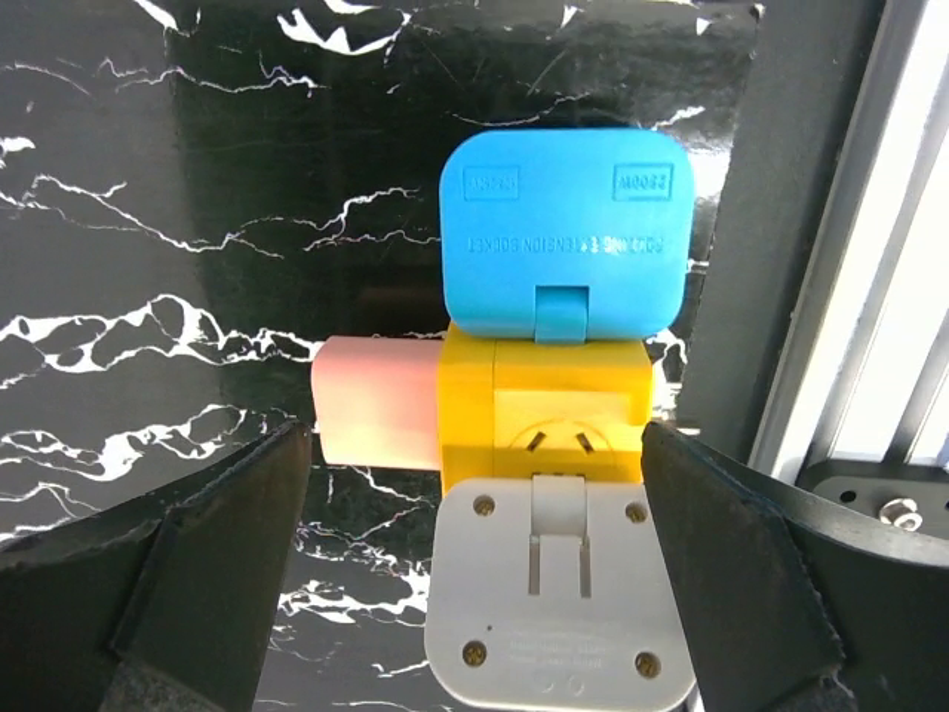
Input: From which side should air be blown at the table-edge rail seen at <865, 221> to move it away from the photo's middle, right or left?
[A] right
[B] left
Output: [B] left
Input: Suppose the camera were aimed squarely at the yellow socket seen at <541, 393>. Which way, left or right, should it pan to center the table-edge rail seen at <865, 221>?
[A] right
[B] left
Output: [A] right
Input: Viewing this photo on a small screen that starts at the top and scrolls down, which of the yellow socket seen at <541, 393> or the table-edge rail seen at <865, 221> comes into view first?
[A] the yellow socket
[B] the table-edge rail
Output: [B] the table-edge rail
